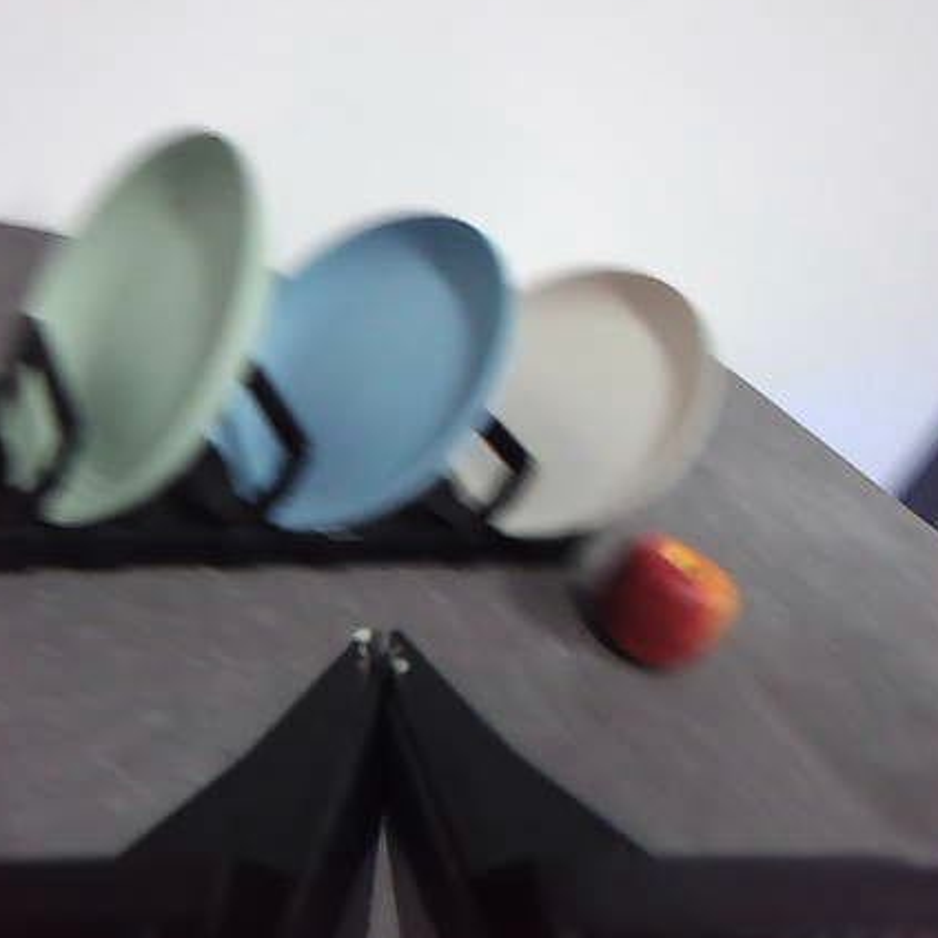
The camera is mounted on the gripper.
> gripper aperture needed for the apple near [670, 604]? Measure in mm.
Roughly 67 millimetres.
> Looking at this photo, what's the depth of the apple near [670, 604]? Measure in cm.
It's 56.6 centimetres away.
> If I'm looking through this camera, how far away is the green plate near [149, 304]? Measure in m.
0.493 metres or so.
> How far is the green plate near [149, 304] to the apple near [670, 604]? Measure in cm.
roughly 32.5 centimetres
